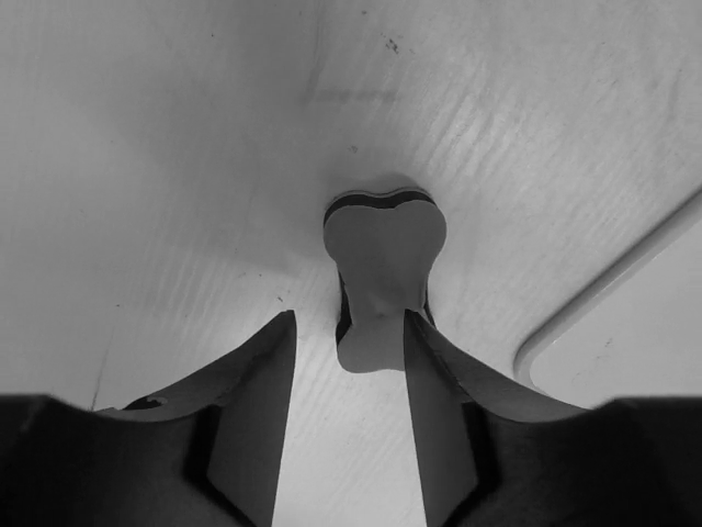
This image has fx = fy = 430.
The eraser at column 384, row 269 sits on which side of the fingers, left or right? right
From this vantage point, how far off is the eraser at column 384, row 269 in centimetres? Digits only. 15
